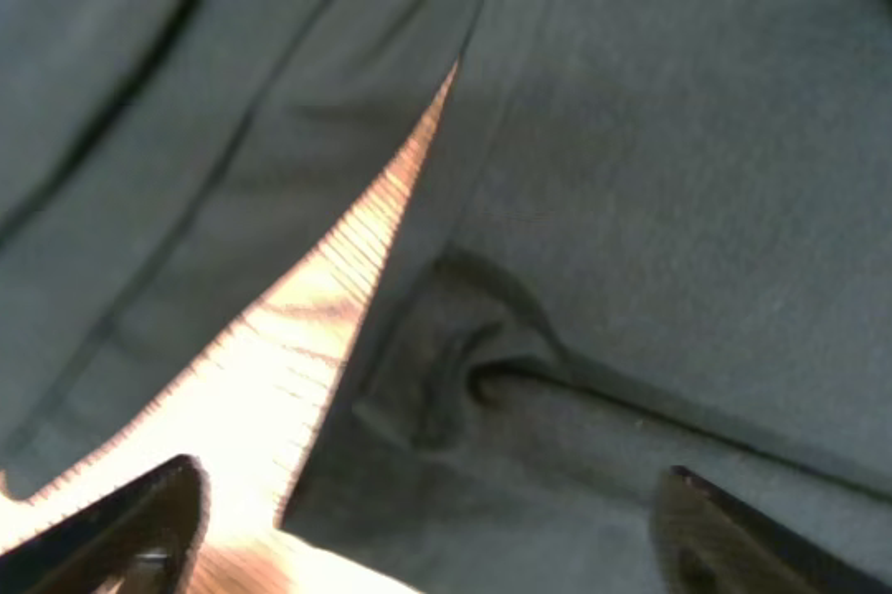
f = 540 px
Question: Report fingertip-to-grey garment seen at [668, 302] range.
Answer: Approximately 11.5 centimeters

